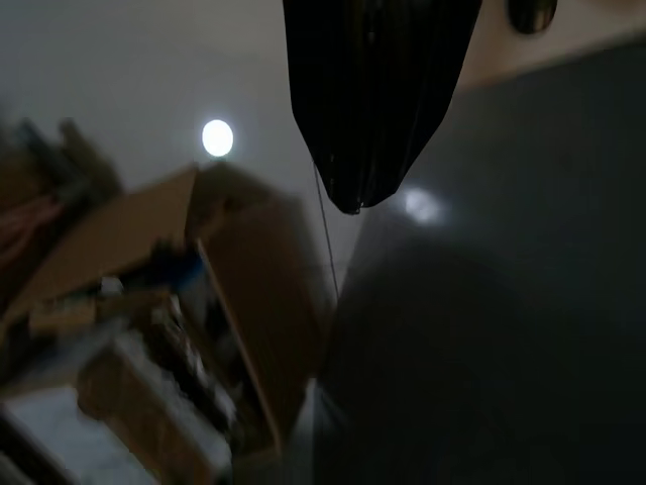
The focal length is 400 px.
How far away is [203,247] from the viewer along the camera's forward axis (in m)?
0.54

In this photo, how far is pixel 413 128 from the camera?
0.254ft

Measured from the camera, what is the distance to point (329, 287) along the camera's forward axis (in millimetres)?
909

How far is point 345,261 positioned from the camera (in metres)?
0.88

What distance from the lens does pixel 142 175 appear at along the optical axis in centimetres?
84.2

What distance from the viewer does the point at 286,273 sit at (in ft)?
2.64

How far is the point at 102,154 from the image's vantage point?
2.755 ft
